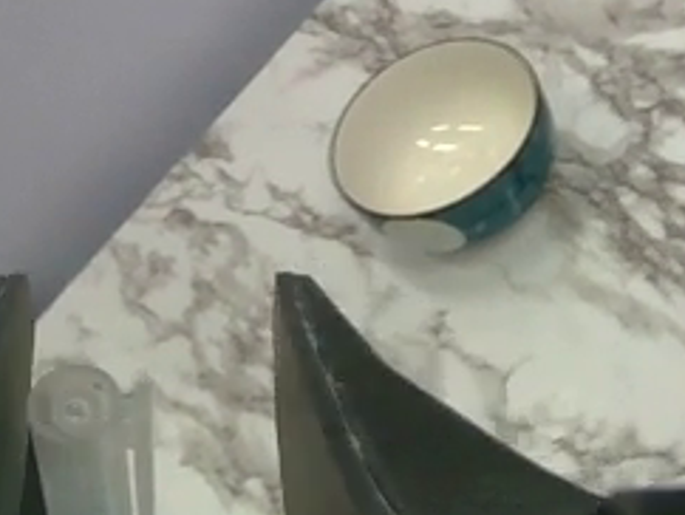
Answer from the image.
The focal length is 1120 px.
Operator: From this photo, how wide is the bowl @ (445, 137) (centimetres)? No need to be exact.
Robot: 11
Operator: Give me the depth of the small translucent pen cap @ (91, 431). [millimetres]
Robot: 130
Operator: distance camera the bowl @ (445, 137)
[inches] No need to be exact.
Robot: 24
